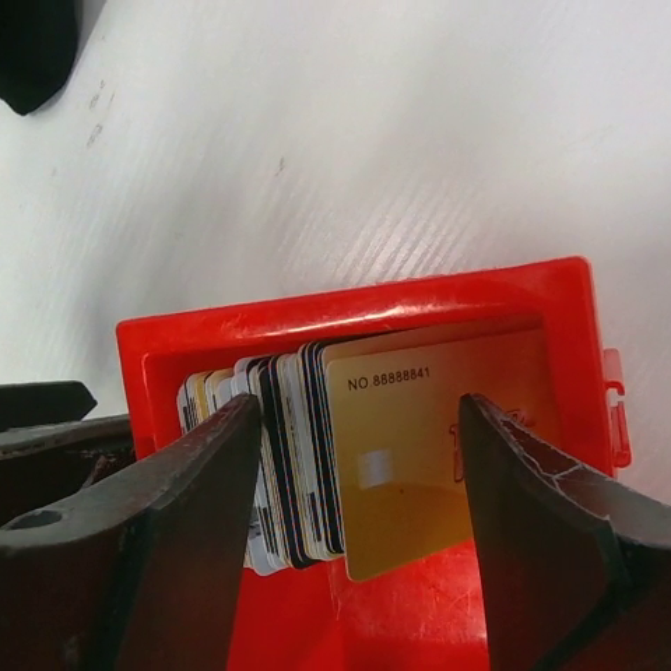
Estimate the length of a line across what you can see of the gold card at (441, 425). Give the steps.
Actual span ≈ 5.0 cm
Endpoints: (430, 346), (459, 541)
Span in the image = √((459 − 430)² + (541 − 346)²) = 197 px
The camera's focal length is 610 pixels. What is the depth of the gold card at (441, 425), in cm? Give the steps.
Depth = focal length × actual span ÷ span in the image = 610 × 5.0 ÷ 197 = 15.5 cm
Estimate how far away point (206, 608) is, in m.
0.099
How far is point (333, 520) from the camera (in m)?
0.146
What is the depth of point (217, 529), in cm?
10.6
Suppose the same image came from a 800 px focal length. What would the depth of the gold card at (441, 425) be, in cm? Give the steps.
Depth = focal length × actual span ÷ span in the image = 800 × 5.0 ÷ 197 = 20.3 cm
